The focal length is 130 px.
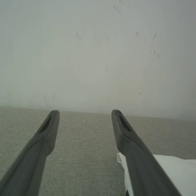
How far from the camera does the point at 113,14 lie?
1.412 feet

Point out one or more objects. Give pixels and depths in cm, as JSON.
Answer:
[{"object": "pale wall", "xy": [91, 49], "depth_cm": 47.3}]

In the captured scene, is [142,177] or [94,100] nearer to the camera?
[142,177]

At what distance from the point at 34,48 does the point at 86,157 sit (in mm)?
401

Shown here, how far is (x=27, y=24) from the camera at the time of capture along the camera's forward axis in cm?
42.0

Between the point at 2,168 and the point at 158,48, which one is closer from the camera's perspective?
the point at 2,168

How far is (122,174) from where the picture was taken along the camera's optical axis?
23.3 cm

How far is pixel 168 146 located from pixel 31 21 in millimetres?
532

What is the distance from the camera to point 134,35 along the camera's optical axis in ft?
1.521

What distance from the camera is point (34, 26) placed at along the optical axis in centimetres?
42.4

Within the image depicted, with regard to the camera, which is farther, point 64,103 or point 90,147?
point 64,103

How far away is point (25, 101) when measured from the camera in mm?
540

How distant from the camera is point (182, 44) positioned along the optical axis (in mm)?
492

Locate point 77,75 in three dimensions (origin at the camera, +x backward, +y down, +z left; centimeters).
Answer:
(-51.1, -8.4, 7.8)

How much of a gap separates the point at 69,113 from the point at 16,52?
0.955 ft

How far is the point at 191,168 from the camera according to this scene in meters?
0.260

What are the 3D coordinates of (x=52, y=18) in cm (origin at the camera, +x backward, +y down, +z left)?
(-42.0, -25.9, 14.6)

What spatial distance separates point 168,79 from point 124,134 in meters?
0.545
